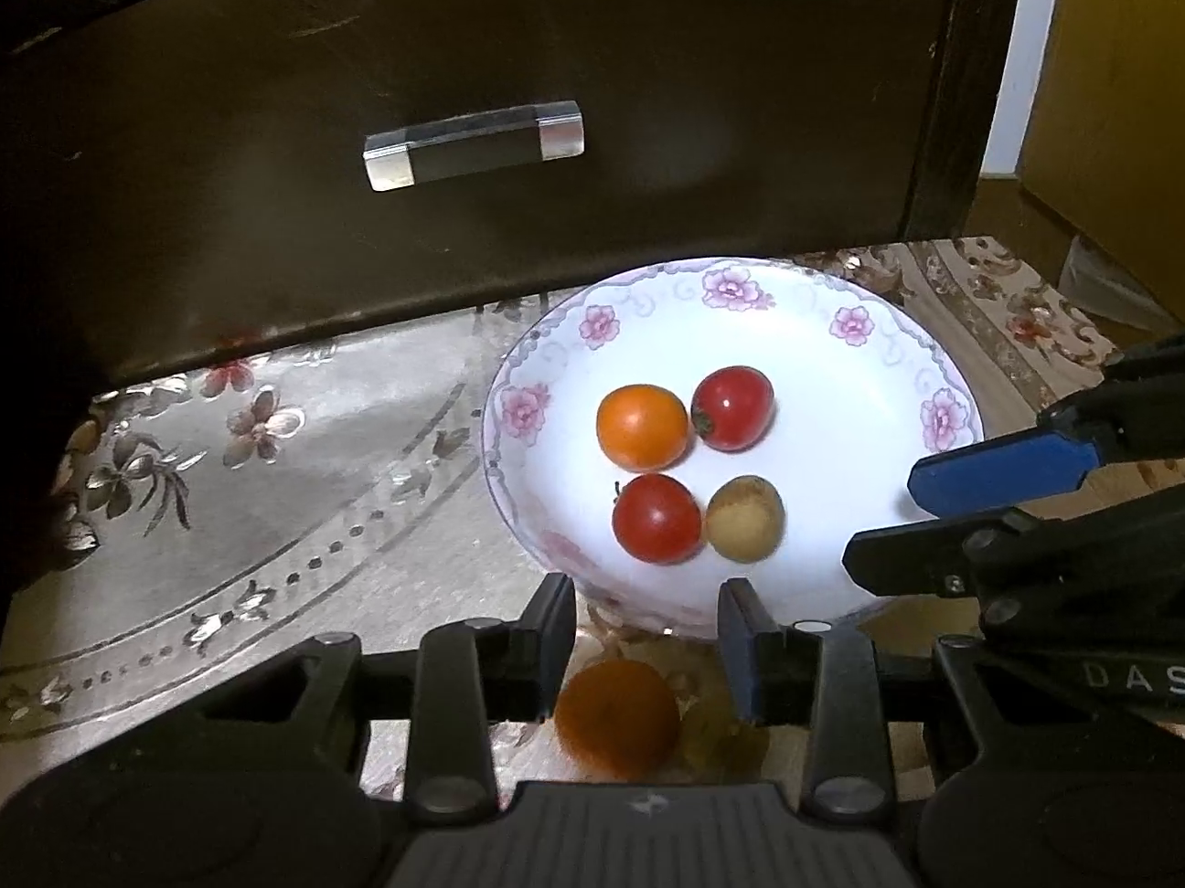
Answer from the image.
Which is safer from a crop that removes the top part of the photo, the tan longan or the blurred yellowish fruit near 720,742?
the blurred yellowish fruit
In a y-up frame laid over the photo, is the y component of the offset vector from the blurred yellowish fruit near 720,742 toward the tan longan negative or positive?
positive
